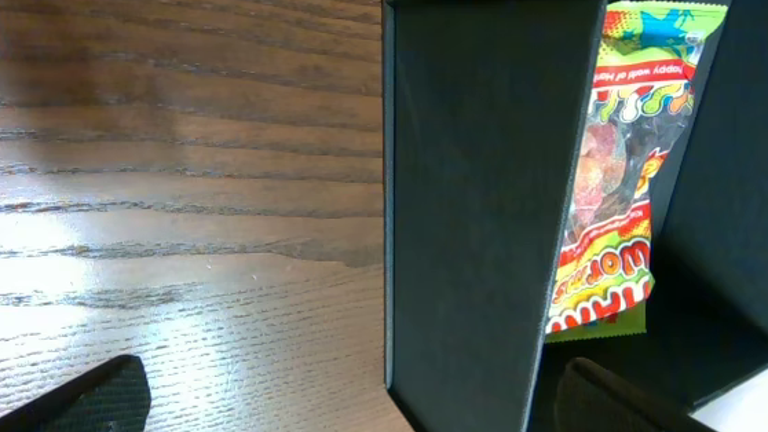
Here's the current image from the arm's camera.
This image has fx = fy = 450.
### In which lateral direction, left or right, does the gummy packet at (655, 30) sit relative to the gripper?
right

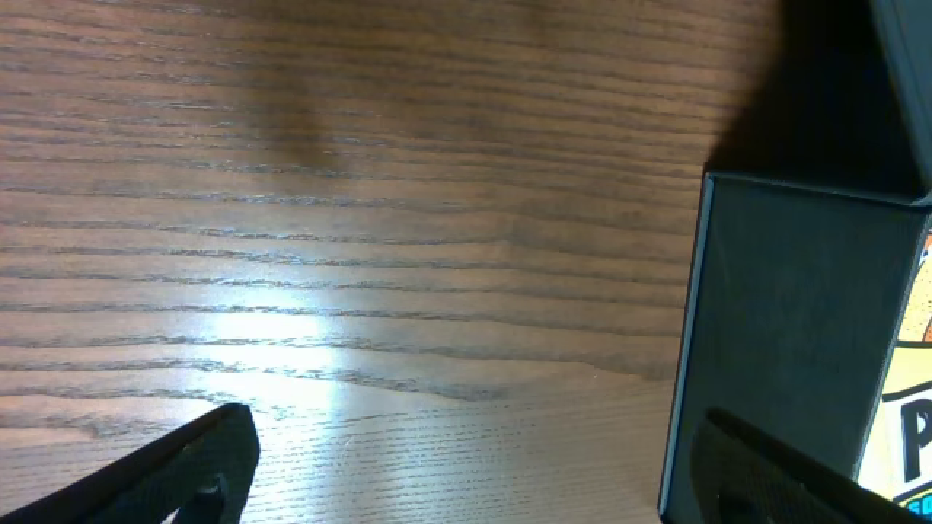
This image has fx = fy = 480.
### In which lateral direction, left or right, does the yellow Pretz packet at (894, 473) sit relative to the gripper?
right

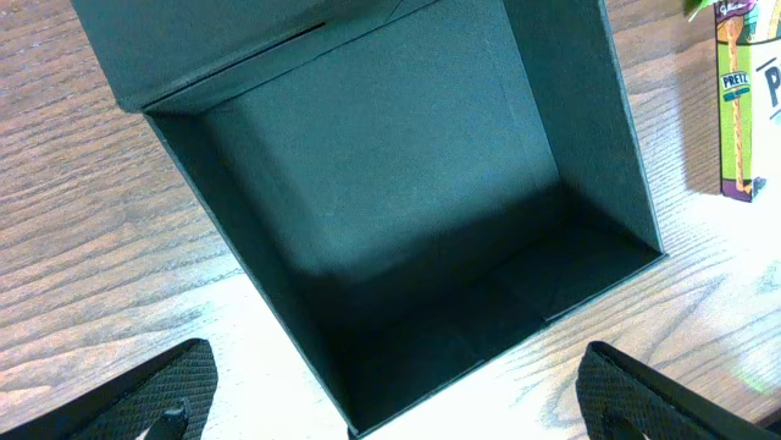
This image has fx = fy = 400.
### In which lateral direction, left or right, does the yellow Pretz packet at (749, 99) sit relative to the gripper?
right

